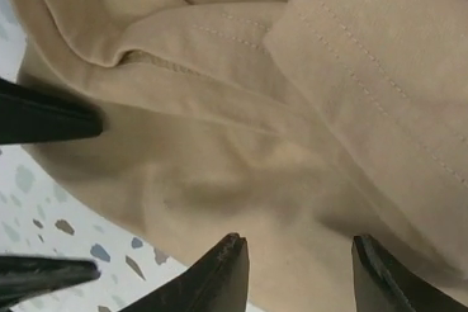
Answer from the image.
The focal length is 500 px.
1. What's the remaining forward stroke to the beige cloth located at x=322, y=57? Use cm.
3.4
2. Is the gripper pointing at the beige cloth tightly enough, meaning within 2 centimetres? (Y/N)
N
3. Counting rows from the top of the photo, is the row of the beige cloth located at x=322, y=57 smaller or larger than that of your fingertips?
smaller
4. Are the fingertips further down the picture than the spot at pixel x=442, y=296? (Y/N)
N
